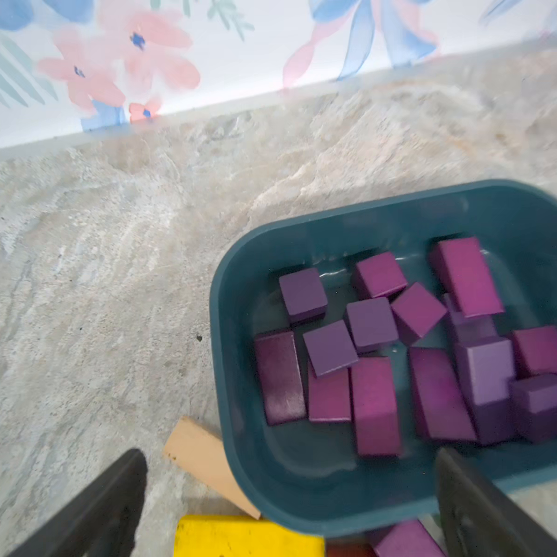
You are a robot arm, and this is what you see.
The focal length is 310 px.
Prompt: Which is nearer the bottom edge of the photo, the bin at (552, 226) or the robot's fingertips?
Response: the robot's fingertips

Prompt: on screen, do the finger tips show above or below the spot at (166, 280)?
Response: below

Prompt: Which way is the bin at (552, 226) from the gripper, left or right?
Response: right

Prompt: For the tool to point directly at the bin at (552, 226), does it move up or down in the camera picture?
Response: up

